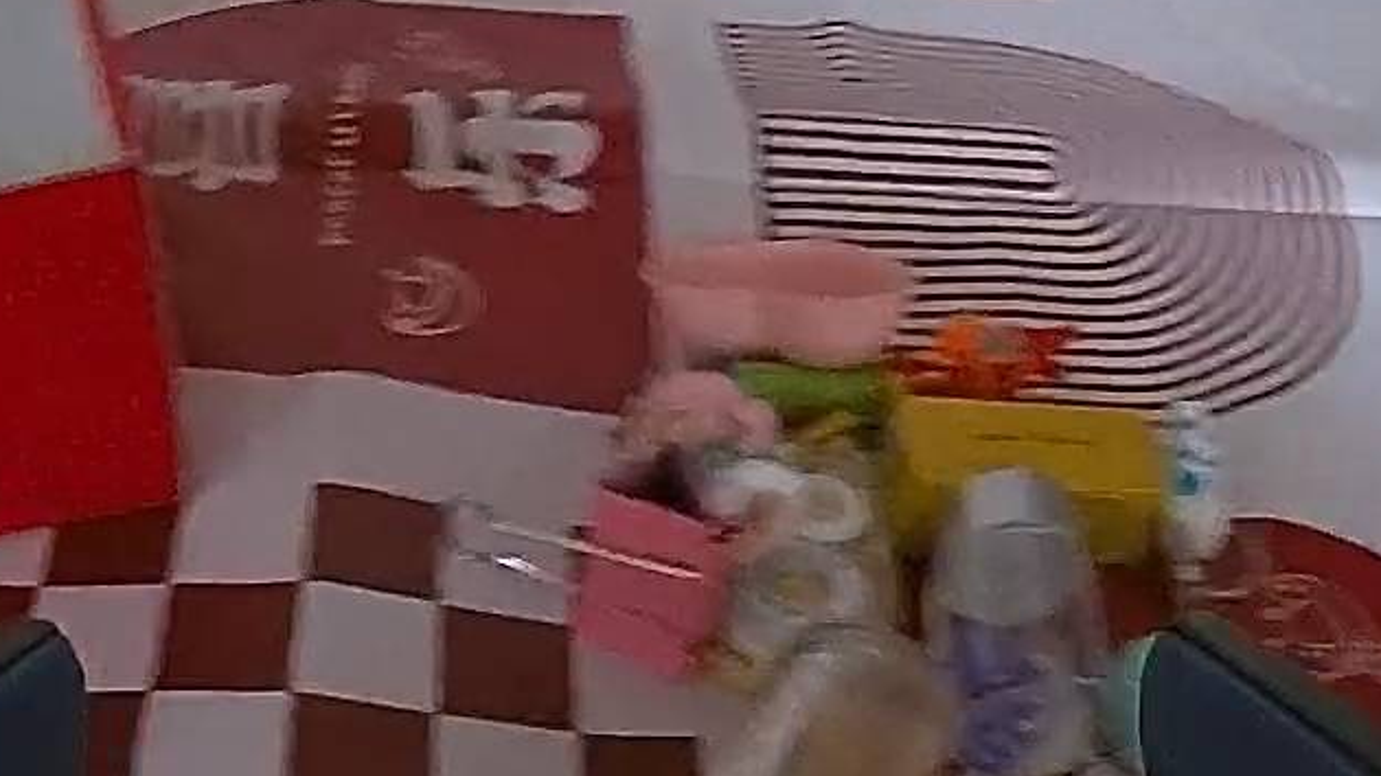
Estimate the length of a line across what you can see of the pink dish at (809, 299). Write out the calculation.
True span ≈ 6.9 cm
Edges: (656, 304), (910, 304)
Span in the image = 910 - 656 = 254 px
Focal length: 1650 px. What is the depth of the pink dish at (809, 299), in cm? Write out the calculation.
Depth = focal length × true span / span in the image = 1650 × 6.9 / 254 = 44.8 cm
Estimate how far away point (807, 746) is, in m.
0.313
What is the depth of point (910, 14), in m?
0.638
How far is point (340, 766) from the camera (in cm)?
33.3
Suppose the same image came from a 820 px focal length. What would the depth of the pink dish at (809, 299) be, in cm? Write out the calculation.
Depth = focal length × true span / span in the image = 820 × 6.9 / 254 = 22.3 cm
